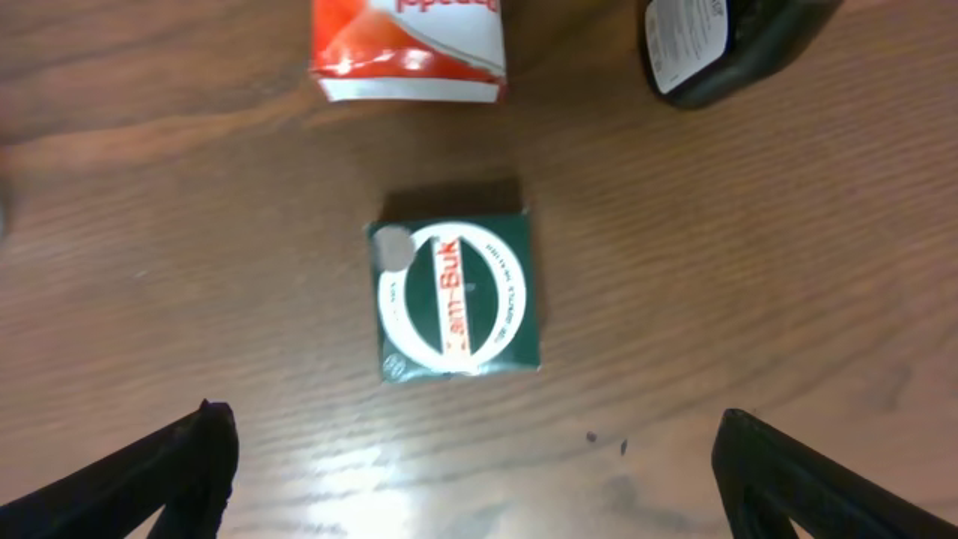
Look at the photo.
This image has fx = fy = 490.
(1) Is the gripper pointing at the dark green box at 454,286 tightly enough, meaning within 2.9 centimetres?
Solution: yes
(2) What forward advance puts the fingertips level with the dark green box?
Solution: Close to 9 centimetres.
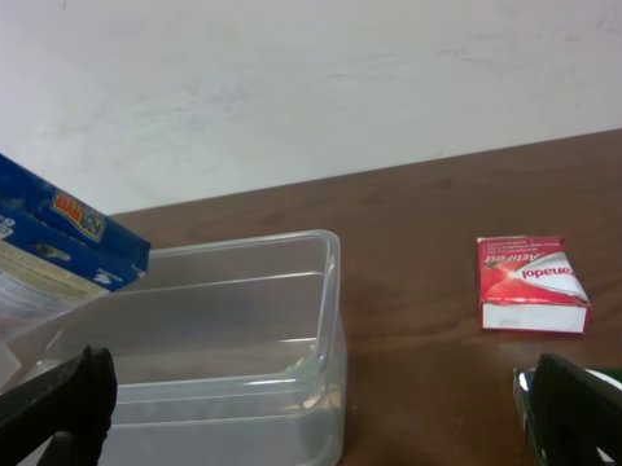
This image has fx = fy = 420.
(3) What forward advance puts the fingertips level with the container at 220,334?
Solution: Close to 21 centimetres.
